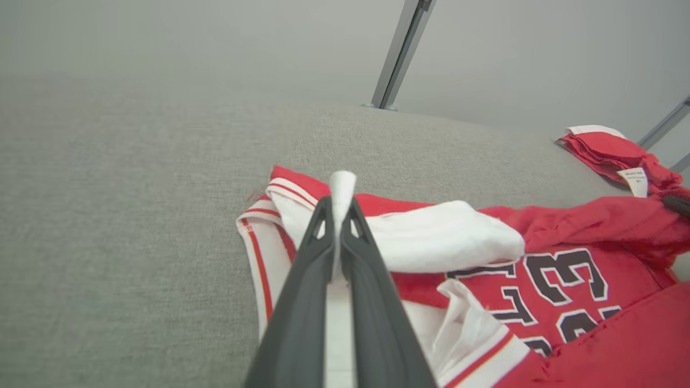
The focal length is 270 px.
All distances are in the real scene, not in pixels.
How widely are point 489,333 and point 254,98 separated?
337mm

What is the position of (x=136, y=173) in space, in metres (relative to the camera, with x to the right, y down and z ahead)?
(-0.161, -0.009, 0.198)

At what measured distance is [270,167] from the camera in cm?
23.5

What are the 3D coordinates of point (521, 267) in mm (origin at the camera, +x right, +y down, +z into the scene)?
(142, 66, 209)

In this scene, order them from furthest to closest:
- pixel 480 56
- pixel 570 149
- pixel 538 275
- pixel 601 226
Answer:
pixel 480 56
pixel 570 149
pixel 601 226
pixel 538 275

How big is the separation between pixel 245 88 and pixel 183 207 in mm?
525

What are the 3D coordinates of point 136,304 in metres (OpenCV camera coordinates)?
(-0.112, 0.064, 0.136)

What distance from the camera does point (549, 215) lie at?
23.4 cm

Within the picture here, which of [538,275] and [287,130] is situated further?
[287,130]

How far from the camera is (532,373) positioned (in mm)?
145

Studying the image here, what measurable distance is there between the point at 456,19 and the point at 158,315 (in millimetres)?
736

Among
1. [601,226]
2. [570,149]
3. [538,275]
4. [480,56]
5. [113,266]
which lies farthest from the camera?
[480,56]

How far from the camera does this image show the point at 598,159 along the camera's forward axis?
1.399ft

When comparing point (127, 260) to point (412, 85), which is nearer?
point (127, 260)

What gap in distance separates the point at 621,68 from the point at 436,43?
24.11 inches

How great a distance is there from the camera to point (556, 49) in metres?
0.68

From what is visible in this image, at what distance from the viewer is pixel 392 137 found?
0.33 m

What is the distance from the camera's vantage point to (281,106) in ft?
1.09

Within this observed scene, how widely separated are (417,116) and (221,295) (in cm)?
36.5

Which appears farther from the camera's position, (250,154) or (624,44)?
(624,44)

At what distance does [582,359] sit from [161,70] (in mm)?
788

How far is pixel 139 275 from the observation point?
14.7cm

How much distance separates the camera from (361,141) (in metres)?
0.30
